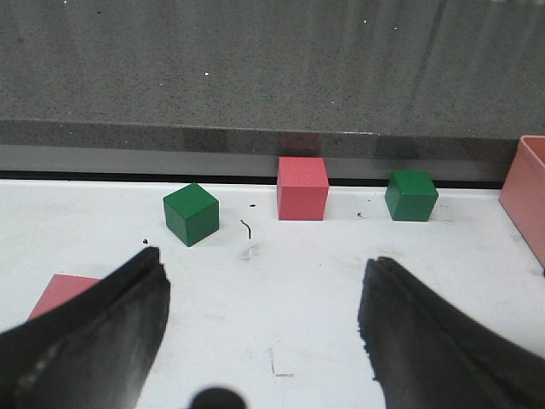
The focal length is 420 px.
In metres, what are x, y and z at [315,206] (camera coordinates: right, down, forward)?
(0.054, 0.027, 0.531)

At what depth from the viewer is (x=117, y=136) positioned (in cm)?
54.2

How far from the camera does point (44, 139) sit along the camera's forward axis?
0.542m

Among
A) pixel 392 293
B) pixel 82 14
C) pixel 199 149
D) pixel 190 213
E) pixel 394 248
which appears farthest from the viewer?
pixel 82 14

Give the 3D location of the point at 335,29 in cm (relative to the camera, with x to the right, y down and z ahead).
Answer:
(12.2, -30.6, 82.4)

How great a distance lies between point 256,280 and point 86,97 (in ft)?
1.121

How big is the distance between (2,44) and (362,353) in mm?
709

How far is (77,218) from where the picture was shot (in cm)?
53.0

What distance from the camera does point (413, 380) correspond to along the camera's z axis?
0.299ft

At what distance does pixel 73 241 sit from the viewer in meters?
0.501

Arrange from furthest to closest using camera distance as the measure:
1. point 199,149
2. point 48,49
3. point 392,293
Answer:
point 48,49, point 199,149, point 392,293

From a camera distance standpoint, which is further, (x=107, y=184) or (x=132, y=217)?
(x=107, y=184)

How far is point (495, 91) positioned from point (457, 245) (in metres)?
0.282

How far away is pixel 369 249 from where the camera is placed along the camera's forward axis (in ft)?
1.703

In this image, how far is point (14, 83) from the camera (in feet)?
1.936

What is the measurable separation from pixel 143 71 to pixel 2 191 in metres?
0.256

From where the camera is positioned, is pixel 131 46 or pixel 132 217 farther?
pixel 131 46

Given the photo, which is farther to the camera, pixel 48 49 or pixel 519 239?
pixel 48 49

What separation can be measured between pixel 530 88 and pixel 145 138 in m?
0.602

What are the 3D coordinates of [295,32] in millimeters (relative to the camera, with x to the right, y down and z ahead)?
(43, -291, 800)

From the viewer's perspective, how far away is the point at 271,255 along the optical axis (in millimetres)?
502

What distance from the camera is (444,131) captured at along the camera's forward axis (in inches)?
22.08

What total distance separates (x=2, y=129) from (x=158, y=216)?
22.3cm
